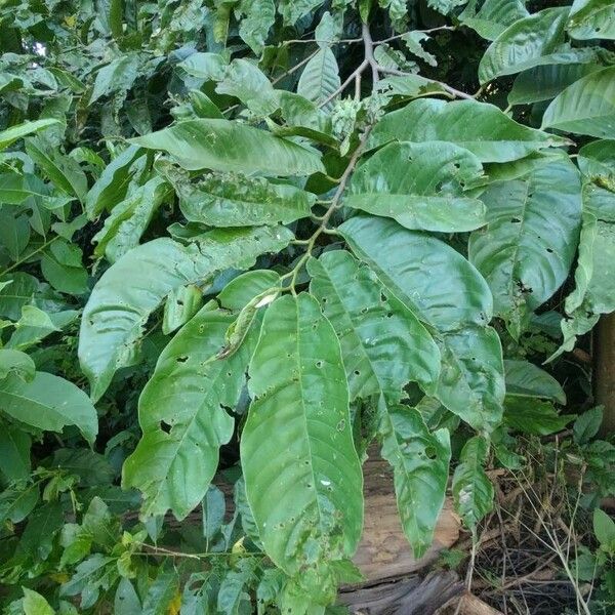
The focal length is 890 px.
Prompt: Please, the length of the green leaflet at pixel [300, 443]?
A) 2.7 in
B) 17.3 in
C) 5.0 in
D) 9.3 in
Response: D

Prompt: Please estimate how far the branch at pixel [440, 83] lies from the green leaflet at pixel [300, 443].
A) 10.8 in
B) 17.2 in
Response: B

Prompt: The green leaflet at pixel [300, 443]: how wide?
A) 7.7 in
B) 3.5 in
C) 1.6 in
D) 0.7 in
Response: B

